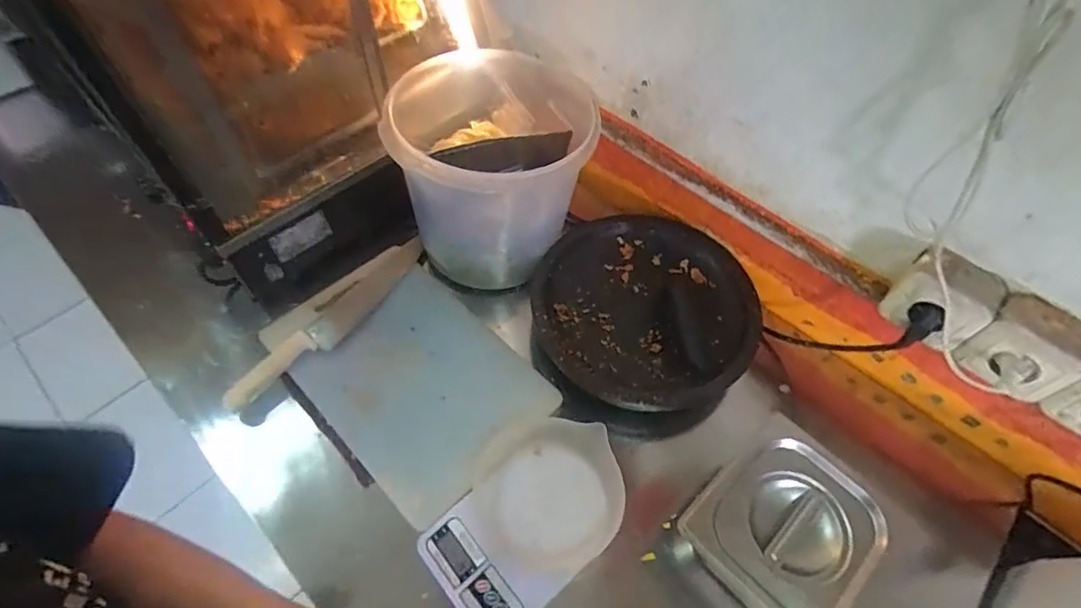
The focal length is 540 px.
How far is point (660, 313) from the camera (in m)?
0.68
